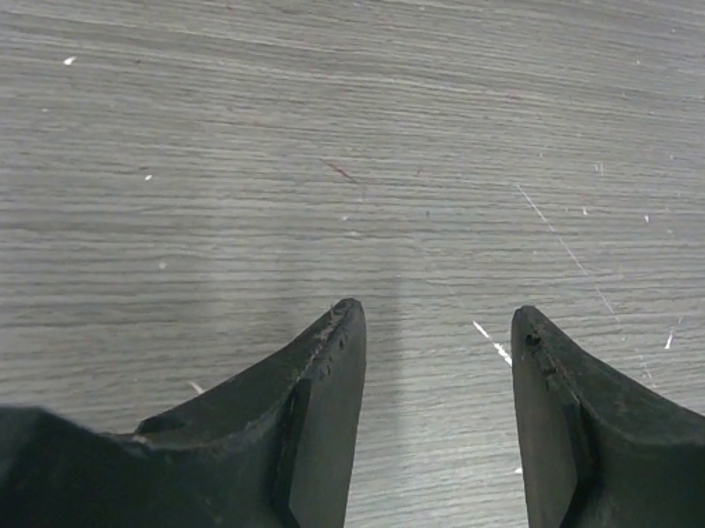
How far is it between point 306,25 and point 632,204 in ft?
0.528

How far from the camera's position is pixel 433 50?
24.3 cm

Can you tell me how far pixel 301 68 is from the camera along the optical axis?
228 millimetres

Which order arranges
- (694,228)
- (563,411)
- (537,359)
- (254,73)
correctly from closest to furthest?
(563,411)
(537,359)
(254,73)
(694,228)

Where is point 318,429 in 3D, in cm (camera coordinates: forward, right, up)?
(9.7, -0.5, -2.6)

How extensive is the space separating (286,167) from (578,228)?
0.126m

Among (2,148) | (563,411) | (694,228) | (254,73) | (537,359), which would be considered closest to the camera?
(563,411)

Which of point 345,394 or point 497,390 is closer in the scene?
point 345,394

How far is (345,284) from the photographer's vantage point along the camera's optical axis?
221 mm

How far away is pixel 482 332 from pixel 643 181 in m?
0.111

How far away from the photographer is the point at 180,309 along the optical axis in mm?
207

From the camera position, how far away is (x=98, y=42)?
8.36 inches

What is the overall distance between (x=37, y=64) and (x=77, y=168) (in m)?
0.036

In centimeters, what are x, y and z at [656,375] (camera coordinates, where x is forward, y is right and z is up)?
(24.9, 13.5, -5.0)

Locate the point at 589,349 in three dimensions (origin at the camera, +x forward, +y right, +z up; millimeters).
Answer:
(242, 101, -37)

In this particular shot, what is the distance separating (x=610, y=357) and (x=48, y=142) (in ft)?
0.737

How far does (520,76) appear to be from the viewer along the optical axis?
25.1 centimetres

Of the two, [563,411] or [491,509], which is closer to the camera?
[563,411]

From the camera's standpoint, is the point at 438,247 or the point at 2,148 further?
the point at 438,247

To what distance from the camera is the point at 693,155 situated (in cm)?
27.0

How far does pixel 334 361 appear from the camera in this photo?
0.110m

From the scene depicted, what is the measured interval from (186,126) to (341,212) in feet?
0.199

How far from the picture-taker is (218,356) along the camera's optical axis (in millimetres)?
208
